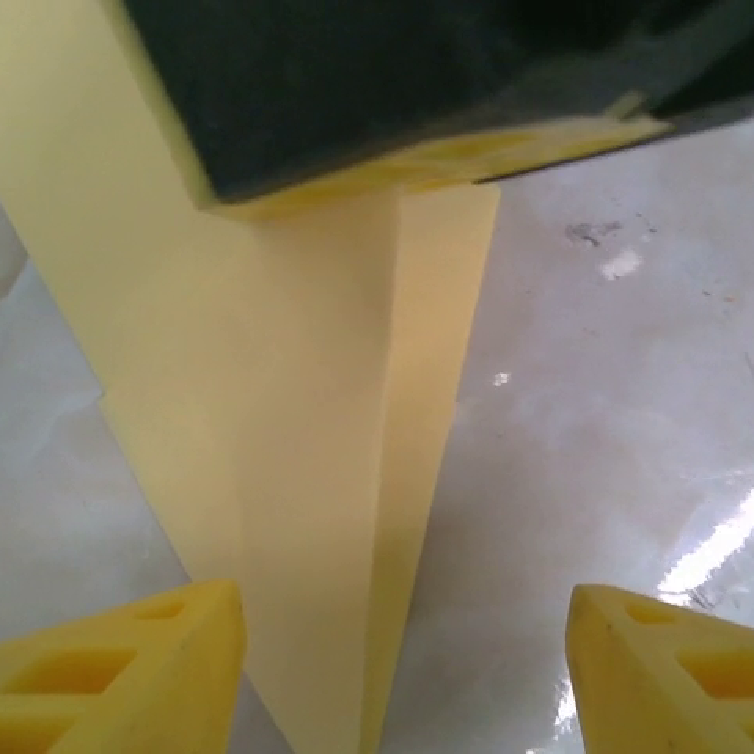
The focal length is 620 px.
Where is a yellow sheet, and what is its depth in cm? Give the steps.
Position in the image: (247, 462)
Edges: (106, 395), (497, 194)
Span in the image = sqrt((497 - 106)^2 + (395 - 194)^2) = 440 px
Real span ≈ 9.3 cm
Distance from the camera = focal length * real span / span in the image = 620 * 9.3 / 440 = 13.1 cm
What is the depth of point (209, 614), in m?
0.078
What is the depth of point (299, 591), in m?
0.119
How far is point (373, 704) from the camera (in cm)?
11.8
